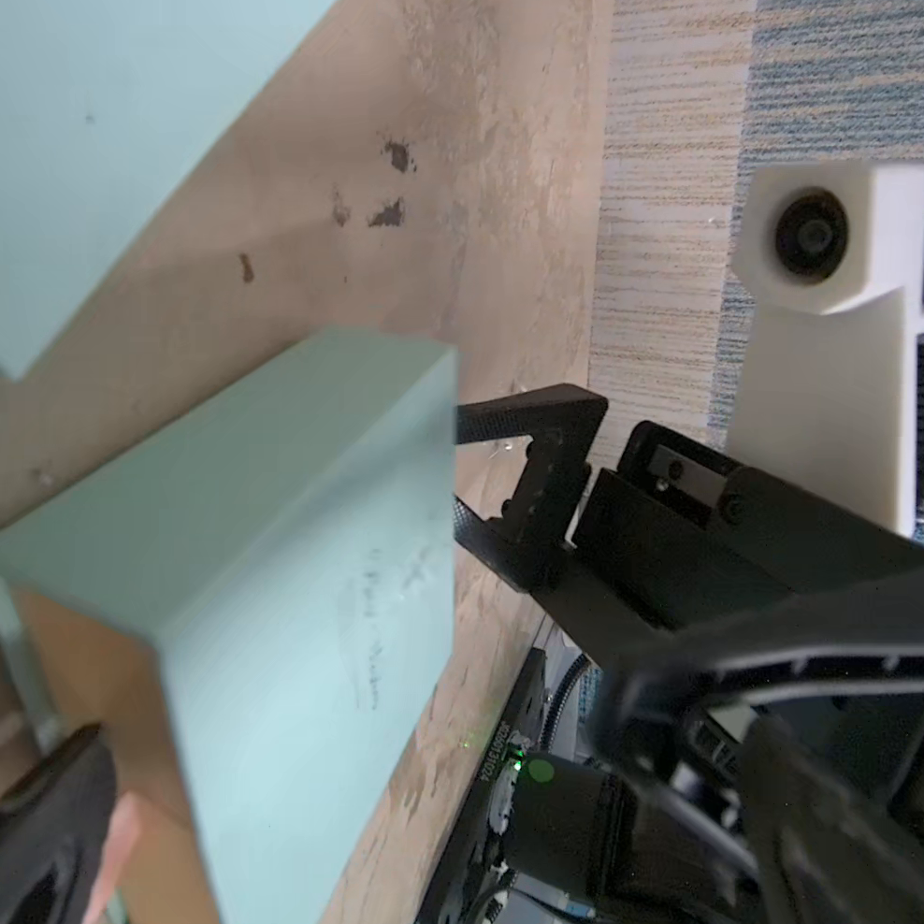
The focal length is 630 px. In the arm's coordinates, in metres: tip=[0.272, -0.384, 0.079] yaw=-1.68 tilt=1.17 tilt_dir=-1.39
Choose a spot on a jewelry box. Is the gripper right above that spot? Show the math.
Jewelry box: pixel (279, 546)
Going straight down, the gripper lands at: (308, 702)
Error right in the picture ≈ -0.006 m
Error up in the picture ≈ 0.029 m
Picture right, in the arm's axes = (cos(yaw), sin(yaw)) = (cos(-1.68), sin(-1.68)) = (-0.109, -0.994)
Picture up, in the arm's axes = (-sin(yaw), cos(yaw)) = (0.994, -0.109)
Move = error right × picture right + error up × picture up = -0.006 × (-0.109, -0.994) + 0.029 × (0.994, -0.109) = (0.029, 0.003) m
New position = tip + move = (0.272, -0.384) + (0.029, 0.003) = (0.301, -0.381) m
Length of the move = √(0.029² + 0.003²) = 0.029 m
Lined up (within 0.02 m)? 0.029 ≥ 0.02, so no
